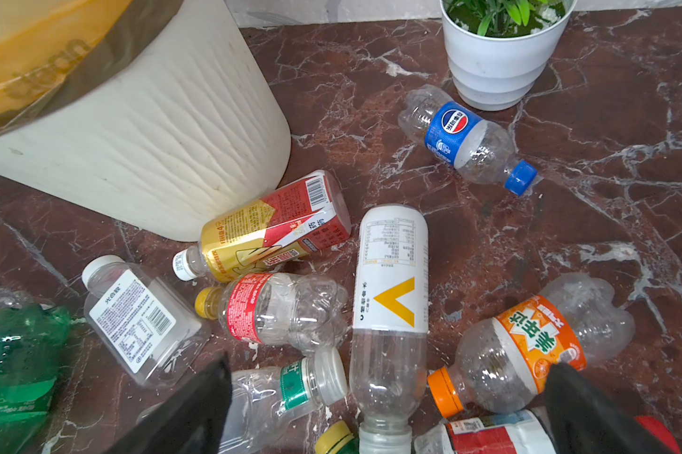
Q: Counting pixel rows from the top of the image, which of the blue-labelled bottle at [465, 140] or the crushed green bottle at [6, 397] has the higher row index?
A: The crushed green bottle.
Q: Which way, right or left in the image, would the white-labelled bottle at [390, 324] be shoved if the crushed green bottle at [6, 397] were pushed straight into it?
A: Right.
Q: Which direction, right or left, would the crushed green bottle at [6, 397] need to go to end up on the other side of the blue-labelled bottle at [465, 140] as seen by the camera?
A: Right.
